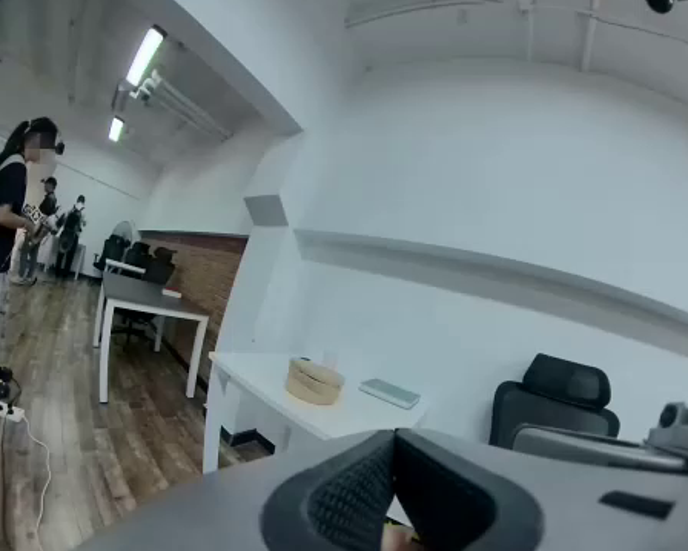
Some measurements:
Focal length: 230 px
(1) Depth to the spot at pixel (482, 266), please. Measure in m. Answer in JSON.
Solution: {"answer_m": 0.962}
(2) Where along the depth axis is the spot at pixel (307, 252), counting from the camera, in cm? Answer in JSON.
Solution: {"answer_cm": 157.4}
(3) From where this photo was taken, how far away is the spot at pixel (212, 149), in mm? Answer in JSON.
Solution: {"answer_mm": 3191}
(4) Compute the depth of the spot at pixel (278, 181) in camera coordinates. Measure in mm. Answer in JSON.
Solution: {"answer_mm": 1424}
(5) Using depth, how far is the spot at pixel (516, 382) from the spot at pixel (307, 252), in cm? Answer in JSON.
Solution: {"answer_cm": 139.2}
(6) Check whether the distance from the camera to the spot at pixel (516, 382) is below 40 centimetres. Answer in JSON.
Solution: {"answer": false}
